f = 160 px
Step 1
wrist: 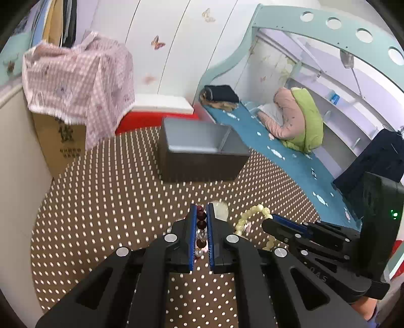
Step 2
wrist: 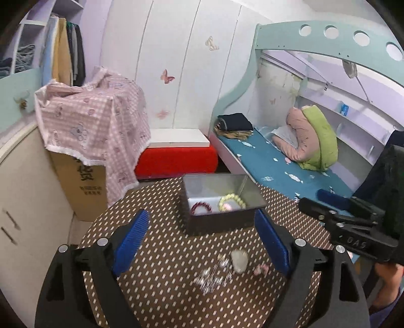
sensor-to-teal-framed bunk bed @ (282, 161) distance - 125.4 cm
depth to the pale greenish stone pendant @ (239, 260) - 22.4 cm
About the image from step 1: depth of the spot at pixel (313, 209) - 31.9 cm
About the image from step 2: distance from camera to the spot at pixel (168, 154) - 122.8 cm
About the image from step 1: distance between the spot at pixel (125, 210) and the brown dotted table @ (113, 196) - 3.0 cm
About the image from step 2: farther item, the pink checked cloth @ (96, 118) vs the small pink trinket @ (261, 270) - the pink checked cloth
